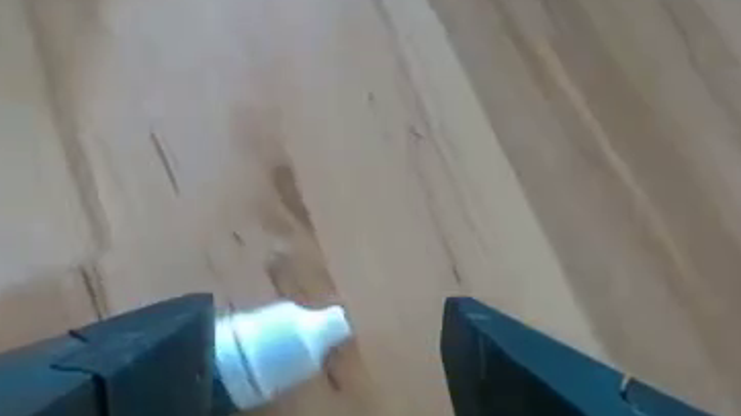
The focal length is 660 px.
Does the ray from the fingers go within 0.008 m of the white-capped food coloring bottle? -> No.
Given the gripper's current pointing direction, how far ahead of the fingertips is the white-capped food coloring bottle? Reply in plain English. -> It's 0.015 m.
